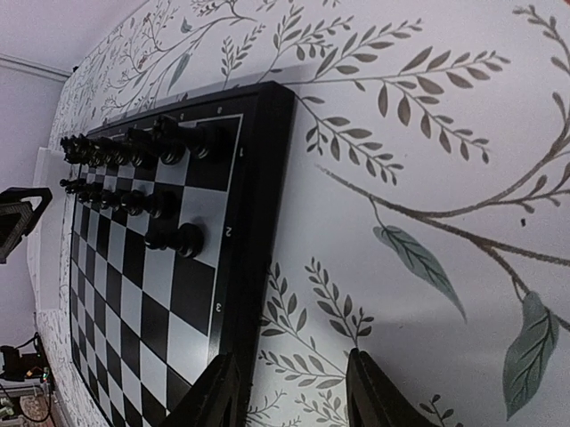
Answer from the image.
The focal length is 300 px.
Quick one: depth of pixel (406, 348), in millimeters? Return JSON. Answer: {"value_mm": 87}
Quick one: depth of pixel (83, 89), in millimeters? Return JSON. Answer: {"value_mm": 414}
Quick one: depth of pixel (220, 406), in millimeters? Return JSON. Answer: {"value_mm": 74}
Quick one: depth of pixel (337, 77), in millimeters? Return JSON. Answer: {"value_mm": 112}
